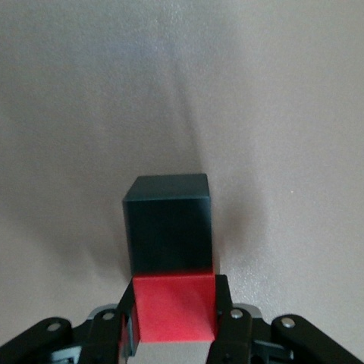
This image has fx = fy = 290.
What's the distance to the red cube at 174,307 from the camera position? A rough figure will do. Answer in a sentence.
The red cube at 174,307 sits about 122 millimeters away.
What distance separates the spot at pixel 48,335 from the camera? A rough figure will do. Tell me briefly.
Maybe 106 millimeters.
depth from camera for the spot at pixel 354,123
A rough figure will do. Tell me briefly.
Roughly 152 millimeters from the viewpoint.
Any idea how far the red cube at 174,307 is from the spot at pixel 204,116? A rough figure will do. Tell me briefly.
Estimated: 92 millimeters.
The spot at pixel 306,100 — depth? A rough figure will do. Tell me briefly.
150 millimeters or so.
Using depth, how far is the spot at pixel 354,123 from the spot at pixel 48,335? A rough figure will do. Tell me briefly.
170 millimeters or so.
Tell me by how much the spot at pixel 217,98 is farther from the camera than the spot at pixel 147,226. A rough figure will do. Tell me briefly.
Something like 33 millimeters.
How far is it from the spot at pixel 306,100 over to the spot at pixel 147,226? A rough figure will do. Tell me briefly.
~104 millimeters
